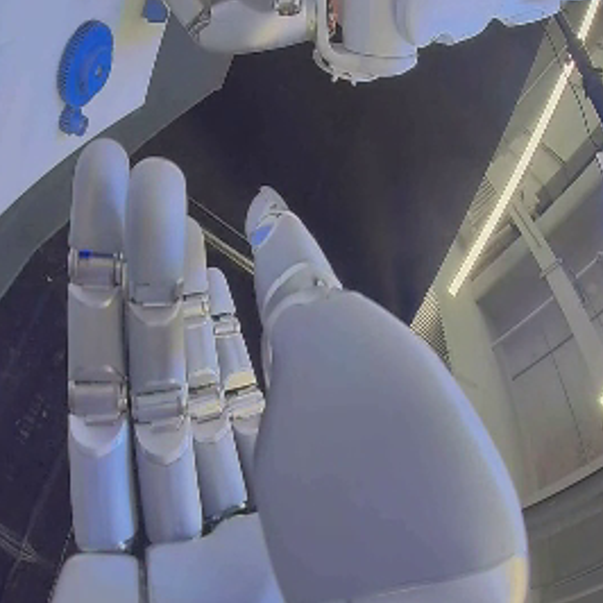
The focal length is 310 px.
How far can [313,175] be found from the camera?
47.46 inches

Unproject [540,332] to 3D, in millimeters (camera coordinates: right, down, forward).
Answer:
(2237, 197, 2333)

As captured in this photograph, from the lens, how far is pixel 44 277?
0.68 metres

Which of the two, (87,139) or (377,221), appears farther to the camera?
(377,221)

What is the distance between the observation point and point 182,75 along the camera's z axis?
44.2 cm

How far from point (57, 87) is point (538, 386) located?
321.1 centimetres

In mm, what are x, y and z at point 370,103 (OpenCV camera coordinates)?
(275, -643, 1123)

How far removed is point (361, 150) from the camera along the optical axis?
1.19 meters

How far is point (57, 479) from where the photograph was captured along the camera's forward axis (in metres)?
0.52

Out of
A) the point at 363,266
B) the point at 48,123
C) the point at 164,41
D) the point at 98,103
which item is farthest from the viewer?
the point at 363,266

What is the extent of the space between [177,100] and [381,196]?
3.167 feet

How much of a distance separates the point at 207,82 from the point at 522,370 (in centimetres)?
302.6

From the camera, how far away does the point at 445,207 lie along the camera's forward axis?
132.1cm

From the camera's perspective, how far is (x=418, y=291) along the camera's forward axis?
145.4 cm

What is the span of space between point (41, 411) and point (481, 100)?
71.87 inches

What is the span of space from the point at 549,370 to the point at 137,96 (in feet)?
10.39

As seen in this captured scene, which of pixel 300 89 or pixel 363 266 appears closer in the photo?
pixel 300 89

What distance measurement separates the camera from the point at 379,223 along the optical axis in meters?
1.31

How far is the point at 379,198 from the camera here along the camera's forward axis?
126.9 centimetres

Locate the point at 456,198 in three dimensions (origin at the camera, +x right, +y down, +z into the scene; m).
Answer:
(0.730, -0.399, 1.310)

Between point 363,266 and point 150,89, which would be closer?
point 150,89

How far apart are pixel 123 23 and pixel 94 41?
0.06 m

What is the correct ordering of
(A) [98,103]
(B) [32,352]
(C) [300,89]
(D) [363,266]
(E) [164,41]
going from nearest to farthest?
1. (A) [98,103]
2. (E) [164,41]
3. (B) [32,352]
4. (C) [300,89]
5. (D) [363,266]
